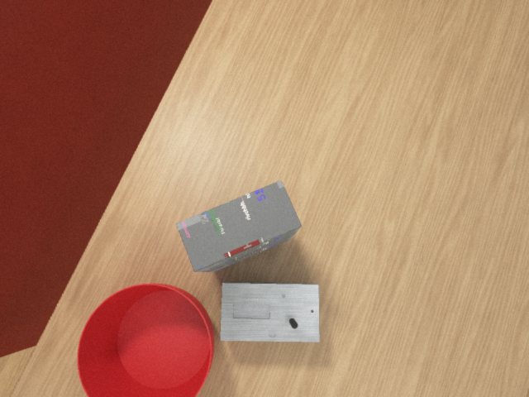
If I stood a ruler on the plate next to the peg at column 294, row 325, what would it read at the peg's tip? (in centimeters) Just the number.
4.0
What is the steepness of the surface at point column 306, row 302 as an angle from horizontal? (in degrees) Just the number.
0
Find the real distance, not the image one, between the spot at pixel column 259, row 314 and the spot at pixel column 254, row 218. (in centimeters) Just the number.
19.0
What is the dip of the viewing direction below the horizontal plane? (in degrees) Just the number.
79
